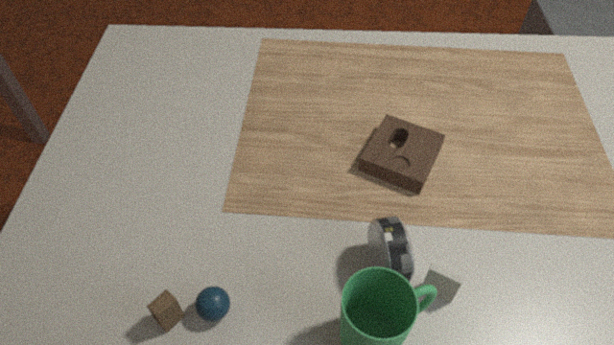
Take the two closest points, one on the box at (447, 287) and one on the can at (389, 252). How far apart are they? roughly 18 mm
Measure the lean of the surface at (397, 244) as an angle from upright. roughly 70°
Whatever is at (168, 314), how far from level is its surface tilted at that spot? roughly 90°
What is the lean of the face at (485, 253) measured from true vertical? roughly 90°
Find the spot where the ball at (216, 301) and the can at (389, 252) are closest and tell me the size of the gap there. roughly 186 mm
